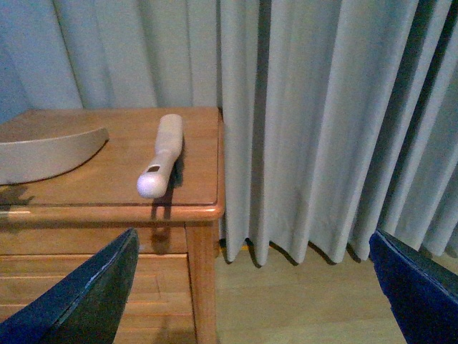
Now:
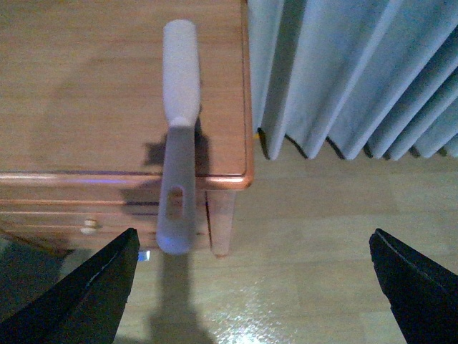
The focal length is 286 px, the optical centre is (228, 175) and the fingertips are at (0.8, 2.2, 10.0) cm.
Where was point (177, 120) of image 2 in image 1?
[162, 150]
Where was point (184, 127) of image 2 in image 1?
[166, 152]
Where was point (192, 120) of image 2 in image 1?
[173, 152]
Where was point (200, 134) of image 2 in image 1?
[182, 182]
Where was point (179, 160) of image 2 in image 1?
[160, 162]
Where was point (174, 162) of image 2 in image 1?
[155, 161]
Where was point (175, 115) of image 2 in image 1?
[161, 148]
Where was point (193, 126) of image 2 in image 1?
[173, 155]
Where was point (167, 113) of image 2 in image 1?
[156, 149]
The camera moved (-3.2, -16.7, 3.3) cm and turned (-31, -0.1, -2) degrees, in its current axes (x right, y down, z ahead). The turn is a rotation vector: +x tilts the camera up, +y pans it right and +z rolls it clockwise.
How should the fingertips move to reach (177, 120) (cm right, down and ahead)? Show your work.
In image 1: (162, 150)
Lens distortion: small
With the camera's turn undone = (162, 150) rotated by (31, 0.1, 2) degrees = (151, -36)
Parallax in y = -36 − 120 = -156 px
Pixels from centre = -36 − 175 = -211 px
Depth = (focal length × move down − pixels from centre × move ahead) ÷ parallax = (286 × (-16.7) − (-211) × 3.3) ÷ (-156) = (-4776.2 − (-696.3)) ÷ (-156) = -4079.9 ÷ (-156) = 26.2 cm
Right of the camera = (x − centre x) × depth ÷ focal length = (177 − 228) × 26.2 ÷ 286 = -4.7 cm
Down from the camera = (y − centre y) × depth ÷ focal length = (120 − 175) × 26.2 ÷ 286 = -5.0 cm
Offset = (right, down, depth) − fingertips = (-4.7, -5.0, 26.2) − (0.8, 2.2, 10.0) = (-5.5, -7.2, 16.2) cm
If I closed now, would that point be between the fingertips? no
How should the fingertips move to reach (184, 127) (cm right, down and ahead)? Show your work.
In image 1: (166, 152)
Lens distortion: small
With the camera's turn undone = (166, 152) rotated by (31, 0.1, 2) degrees = (157, -33)
Parallax in y = -33 − 127 = -160 px
Pixels from centre = -33 − 175 = -208 px
Depth = (focal length × move down − pixels from centre × move ahead) ÷ parallax = (286 × (-16.7) − (-208) × 3.3) ÷ (-160) = (-4776.2 − (-686.4)) ÷ (-160) = -4089.8 ÷ (-160) = 25.6 cm
Right of the camera = (x − centre x) × depth ÷ focal length = (184 − 228) × 25.6 ÷ 286 = -3.9 cm
Down from the camera = (y − centre y) × depth ÷ focal length = (127 − 175) × 25.6 ÷ 286 = -4.3 cm
Offset = (right, down, depth) − fingertips = (-3.9, -4.3, 25.6) − (0.8, 2.2, 10.0) = (-4.7, -6.5, 15.6) cm
If I closed now, would that point be between the fingertips? no
